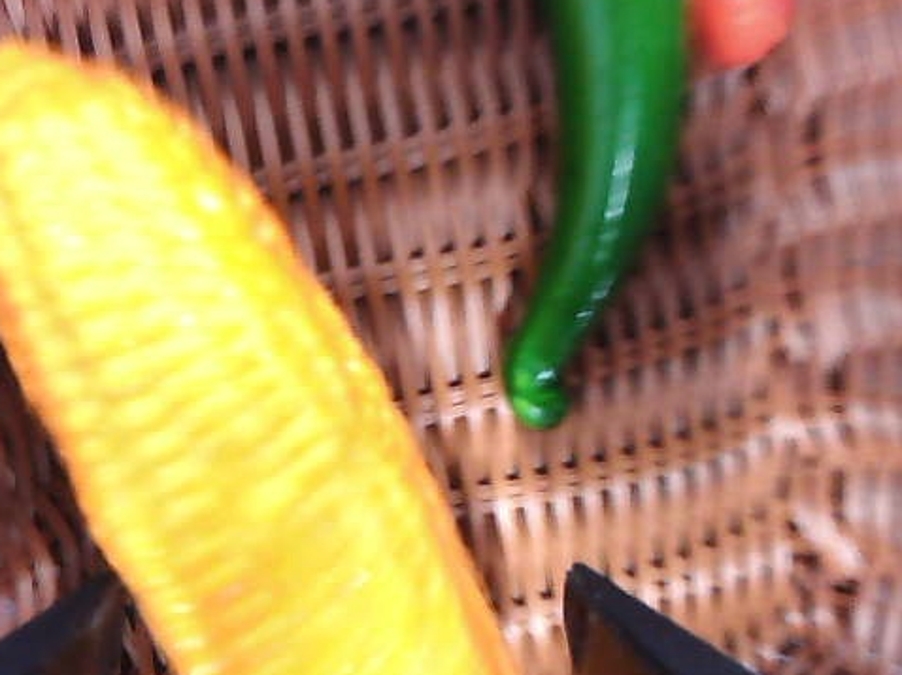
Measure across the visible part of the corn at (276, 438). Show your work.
Real span: about 4.6 cm
Edge pixels: (92, 531), (385, 384)
Span in the image = sqrt((385 - 92)^2 + (531 - 384)^2) = 328 px
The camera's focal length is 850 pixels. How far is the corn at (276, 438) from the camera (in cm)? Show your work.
Depth = focal length * real span / span in the image = 850 * 4.6 / 328 = 11.9 cm
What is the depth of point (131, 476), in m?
0.110
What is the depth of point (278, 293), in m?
0.117
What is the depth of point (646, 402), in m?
0.157
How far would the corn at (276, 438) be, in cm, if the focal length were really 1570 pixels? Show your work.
Depth = focal length * real span / span in the image = 1570 * 4.6 / 328 = 22.0 cm
